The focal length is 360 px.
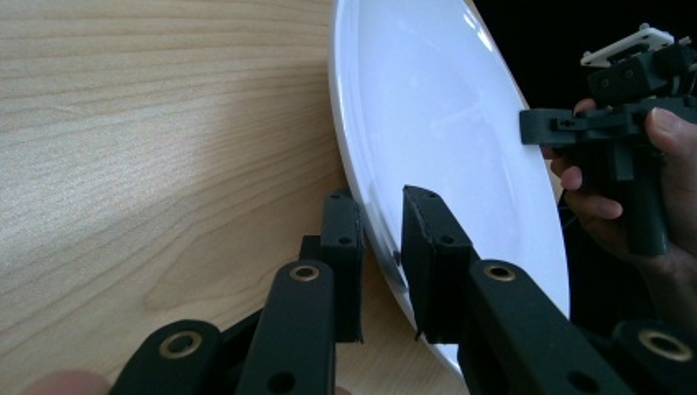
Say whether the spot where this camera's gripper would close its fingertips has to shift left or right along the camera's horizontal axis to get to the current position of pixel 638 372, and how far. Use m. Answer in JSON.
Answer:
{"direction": "right", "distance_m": 0.032}

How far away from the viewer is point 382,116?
0.17m

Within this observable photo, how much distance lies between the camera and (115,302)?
0.09m

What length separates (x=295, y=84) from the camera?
167mm

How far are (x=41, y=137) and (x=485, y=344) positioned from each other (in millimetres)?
117

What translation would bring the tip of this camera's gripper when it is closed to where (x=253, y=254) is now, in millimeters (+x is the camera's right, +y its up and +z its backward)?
(-42, -12, -9)

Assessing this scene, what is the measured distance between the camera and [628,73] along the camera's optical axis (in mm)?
263

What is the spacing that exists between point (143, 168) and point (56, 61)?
0.122 ft

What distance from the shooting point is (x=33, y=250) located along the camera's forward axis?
0.08m

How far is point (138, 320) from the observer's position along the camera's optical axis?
0.307 feet

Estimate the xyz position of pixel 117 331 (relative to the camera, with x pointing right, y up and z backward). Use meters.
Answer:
(-0.059, -0.034, -0.090)

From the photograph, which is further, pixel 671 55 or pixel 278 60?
pixel 671 55

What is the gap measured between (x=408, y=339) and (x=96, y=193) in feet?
0.43

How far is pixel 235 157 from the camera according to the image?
0.13m

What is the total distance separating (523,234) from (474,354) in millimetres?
170

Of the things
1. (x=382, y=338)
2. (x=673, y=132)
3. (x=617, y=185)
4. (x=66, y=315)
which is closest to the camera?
(x=66, y=315)

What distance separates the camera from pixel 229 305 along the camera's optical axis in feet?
0.36

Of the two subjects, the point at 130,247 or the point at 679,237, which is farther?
the point at 679,237

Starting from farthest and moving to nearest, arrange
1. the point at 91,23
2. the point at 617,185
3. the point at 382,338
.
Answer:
1. the point at 617,185
2. the point at 382,338
3. the point at 91,23

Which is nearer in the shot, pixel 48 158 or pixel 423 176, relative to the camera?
pixel 48 158

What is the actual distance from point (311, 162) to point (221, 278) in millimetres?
65

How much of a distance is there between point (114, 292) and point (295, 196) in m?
0.07

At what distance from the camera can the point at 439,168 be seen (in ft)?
0.62

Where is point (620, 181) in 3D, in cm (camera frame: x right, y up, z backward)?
(20.0, 1.2, -26.1)

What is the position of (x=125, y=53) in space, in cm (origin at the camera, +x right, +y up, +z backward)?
(-7.3, 4.7, -11.6)

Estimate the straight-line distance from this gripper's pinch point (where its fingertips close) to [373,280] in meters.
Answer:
0.05

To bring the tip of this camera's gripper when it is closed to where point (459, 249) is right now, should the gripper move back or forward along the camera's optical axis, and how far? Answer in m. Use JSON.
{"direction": "back", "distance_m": 0.040}
